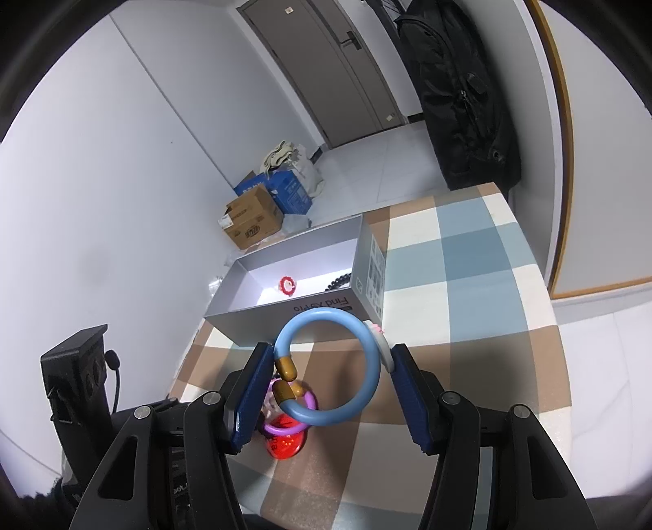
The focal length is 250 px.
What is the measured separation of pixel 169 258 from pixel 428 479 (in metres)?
1.192

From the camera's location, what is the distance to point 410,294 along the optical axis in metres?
0.223

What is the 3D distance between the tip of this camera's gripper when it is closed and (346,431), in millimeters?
81

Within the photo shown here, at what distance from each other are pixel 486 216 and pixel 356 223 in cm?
14.8

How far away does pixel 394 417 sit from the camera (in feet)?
0.506

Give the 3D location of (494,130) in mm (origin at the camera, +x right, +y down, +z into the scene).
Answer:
(272, -258, 301)

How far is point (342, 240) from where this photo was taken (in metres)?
0.262

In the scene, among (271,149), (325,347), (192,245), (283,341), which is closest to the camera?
(283,341)

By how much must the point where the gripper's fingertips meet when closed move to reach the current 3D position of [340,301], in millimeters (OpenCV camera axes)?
(4, -23, 54)

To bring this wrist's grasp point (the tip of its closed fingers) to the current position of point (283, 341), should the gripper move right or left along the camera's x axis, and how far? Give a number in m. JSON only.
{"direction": "left", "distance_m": 0.026}

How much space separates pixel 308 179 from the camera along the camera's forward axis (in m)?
1.576

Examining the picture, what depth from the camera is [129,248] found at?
78.5 centimetres

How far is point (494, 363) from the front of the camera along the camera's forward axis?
0.142 metres

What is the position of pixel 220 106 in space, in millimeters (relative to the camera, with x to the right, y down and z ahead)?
(-757, -1182, 1246)

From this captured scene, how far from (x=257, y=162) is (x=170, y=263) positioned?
98.4cm

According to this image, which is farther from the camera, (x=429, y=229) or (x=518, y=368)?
(x=429, y=229)

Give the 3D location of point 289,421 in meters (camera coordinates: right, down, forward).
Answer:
(-0.036, 0.114, 0.182)

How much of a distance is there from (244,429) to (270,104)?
2.365 metres

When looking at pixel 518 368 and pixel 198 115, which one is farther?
pixel 198 115

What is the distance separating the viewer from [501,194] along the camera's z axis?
24.3cm

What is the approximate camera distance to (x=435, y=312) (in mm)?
196

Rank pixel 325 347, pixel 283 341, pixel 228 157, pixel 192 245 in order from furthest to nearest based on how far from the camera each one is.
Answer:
pixel 228 157, pixel 192 245, pixel 325 347, pixel 283 341

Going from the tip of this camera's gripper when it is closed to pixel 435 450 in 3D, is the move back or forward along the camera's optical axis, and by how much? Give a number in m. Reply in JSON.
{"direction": "back", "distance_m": 0.070}

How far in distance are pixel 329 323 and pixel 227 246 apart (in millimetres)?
1229

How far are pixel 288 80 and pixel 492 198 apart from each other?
2.549 metres

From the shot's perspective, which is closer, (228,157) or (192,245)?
(192,245)

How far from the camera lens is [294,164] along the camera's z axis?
1435 millimetres
